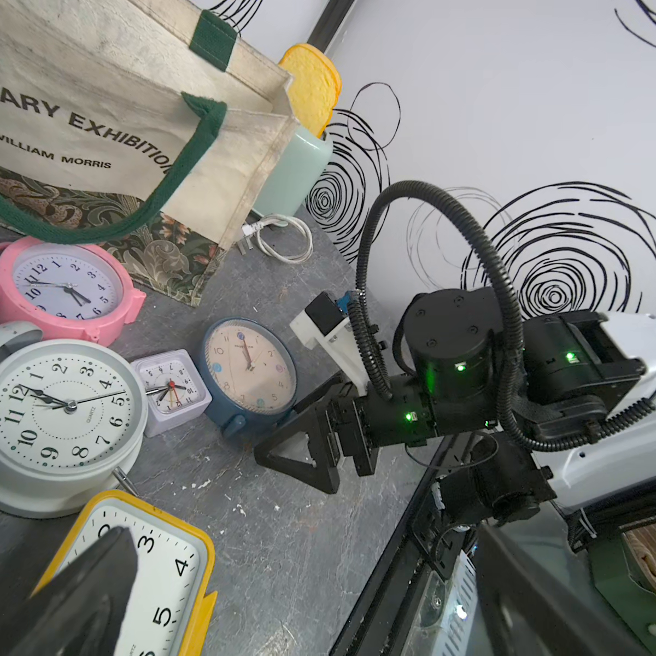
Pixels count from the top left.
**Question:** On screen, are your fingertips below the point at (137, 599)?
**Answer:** No.

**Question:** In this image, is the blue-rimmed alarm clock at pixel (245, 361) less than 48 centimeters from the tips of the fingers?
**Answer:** Yes.

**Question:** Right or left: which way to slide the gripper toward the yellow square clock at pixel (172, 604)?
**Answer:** left

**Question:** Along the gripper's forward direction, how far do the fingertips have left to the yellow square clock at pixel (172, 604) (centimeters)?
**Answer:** 8.1

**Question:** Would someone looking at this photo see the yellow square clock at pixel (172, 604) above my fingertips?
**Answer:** No.

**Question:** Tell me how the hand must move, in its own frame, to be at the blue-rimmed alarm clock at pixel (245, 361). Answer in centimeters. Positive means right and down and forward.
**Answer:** -6.7, 12.4, 29.0

